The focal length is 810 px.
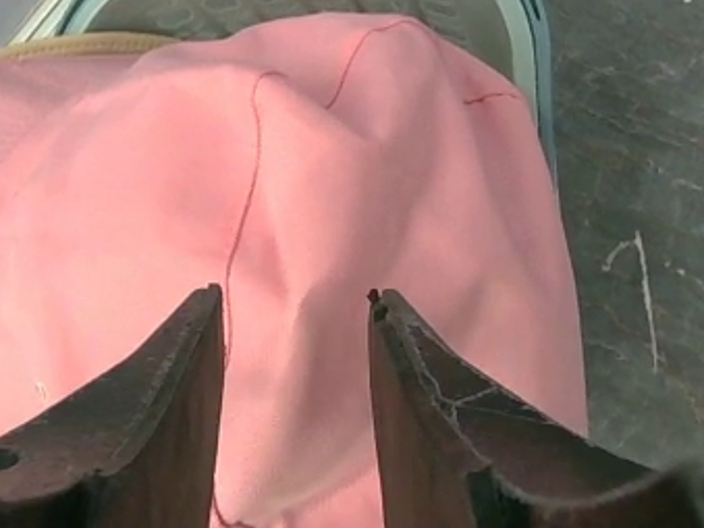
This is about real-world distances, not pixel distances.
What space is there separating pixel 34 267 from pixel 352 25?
0.344 ft

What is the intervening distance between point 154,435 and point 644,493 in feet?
0.185

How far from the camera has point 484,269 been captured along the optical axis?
0.198 m

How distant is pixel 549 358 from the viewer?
20.7cm

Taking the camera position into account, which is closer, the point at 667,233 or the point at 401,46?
the point at 401,46

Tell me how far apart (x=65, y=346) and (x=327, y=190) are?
0.075 metres

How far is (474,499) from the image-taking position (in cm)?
6.3

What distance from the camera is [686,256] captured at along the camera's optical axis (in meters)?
0.406

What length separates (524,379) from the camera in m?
0.202

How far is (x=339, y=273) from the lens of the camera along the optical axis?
0.180 m

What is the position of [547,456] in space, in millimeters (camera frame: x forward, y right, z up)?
(79, 18, -18)

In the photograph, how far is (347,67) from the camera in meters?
0.205

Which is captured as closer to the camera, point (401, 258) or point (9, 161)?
point (401, 258)

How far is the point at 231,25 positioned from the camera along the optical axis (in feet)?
1.067

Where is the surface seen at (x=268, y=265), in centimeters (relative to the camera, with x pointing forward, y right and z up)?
(18.2, -1.9, 0.0)

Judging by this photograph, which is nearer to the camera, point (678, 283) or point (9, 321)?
point (9, 321)

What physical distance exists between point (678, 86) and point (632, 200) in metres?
0.062

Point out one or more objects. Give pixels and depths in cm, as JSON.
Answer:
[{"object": "soft pink fabric bucket hat", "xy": [264, 202], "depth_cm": 18.6}]
